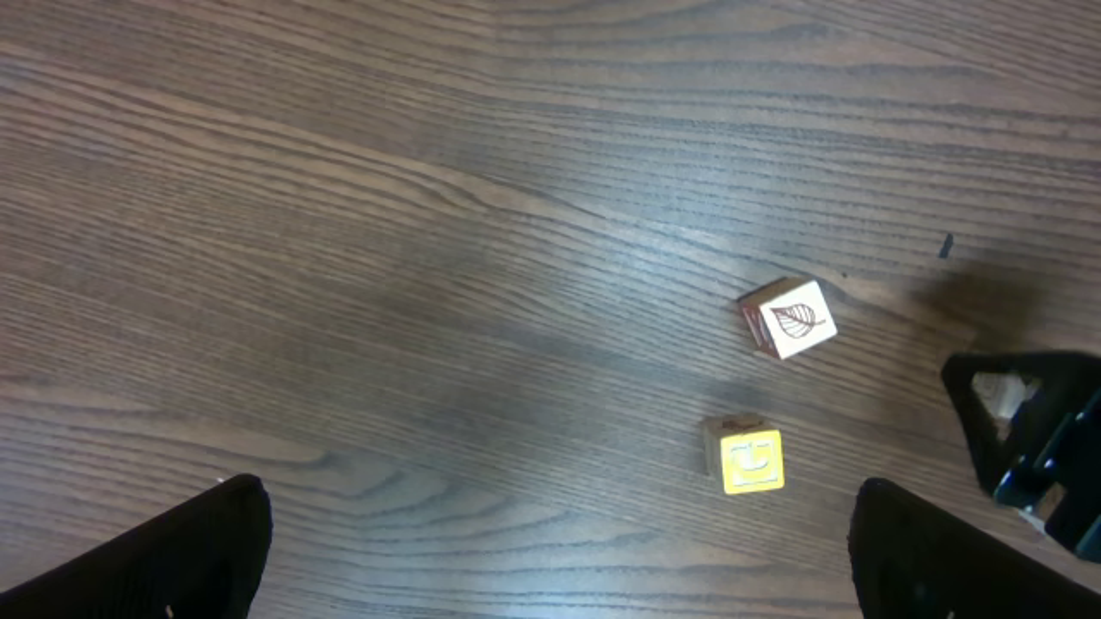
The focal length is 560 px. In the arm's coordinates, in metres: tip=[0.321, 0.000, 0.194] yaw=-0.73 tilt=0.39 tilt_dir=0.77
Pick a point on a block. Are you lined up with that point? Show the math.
Block: at (785, 310)
Going straight down, the gripper lands at: (540, 350)
Gap right in the image: about 0.117 m
Gap up in the image: about 0.024 m
Image right, in the arm's axes = (cos(yaw), sin(yaw)) = (cos(-0.73), sin(-0.73)) = (0.745, -0.667)
Image up, in the arm's axes = (-sin(yaw), cos(yaw)) = (0.667, 0.745)
Move = gap right * image right + gap up * image up = 0.117 * (0.745, -0.667) + 0.024 * (0.667, 0.745) = (0.103, -0.060) m
Target = tip + move = (0.321, 0.000) + (0.103, -0.060) = (0.424, -0.060) m
Distance to move = sqrt(0.103^2 + (-0.060)^2) = 0.119 m
Lined up (within 0.02 m)? 0.119 >= 0.02, so no
